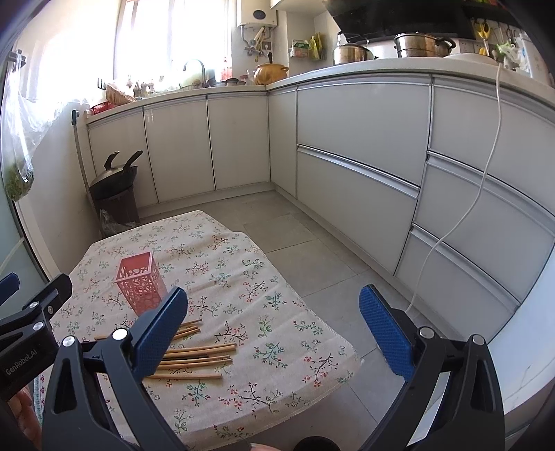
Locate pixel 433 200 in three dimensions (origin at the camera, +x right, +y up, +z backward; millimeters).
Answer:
(434, 79, -459)

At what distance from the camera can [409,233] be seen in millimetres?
565

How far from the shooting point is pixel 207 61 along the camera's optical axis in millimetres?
1377

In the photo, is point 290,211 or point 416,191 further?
point 290,211

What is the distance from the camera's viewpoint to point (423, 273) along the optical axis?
1.740 feet

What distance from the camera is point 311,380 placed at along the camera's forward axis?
24.6cm

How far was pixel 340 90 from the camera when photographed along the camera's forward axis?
26.05 inches

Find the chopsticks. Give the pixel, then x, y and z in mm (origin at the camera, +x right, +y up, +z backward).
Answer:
(194, 357), at (-126, -204, -279)

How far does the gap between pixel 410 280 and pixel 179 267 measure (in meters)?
0.692

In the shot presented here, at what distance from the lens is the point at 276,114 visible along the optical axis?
1.194m

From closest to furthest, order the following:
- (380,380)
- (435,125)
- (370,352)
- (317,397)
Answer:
(317,397)
(435,125)
(380,380)
(370,352)

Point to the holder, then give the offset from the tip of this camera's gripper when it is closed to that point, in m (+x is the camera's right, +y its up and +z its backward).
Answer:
(141, 283), offset (-0.229, -0.056, -0.178)

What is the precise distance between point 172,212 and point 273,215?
0.688m

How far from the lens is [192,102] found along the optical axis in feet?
3.522

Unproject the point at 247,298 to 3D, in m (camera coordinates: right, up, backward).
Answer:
(-0.051, -0.133, -0.394)

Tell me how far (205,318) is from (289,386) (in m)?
0.193

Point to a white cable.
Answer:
(469, 209)

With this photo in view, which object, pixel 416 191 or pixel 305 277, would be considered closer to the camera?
pixel 416 191

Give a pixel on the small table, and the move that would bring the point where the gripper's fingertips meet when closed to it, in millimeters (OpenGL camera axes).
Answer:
(312,350), offset (60, -153, -162)

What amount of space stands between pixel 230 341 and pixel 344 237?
2.545 ft

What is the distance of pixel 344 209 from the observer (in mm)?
855
